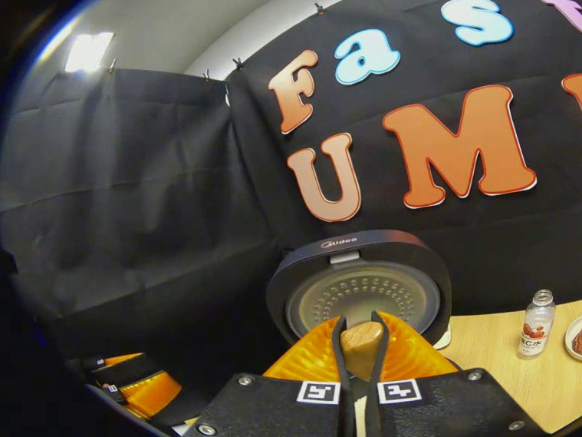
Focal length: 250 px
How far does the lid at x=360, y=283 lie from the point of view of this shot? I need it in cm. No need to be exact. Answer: around 23 cm
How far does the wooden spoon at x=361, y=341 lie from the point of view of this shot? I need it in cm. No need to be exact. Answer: around 10 cm
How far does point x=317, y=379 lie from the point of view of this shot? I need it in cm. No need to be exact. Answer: around 8 cm
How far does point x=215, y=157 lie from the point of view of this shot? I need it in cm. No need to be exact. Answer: around 101 cm
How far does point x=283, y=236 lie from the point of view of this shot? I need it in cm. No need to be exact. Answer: around 106 cm
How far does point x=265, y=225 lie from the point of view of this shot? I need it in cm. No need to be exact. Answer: around 108 cm
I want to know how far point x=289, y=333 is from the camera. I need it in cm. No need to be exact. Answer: around 26 cm
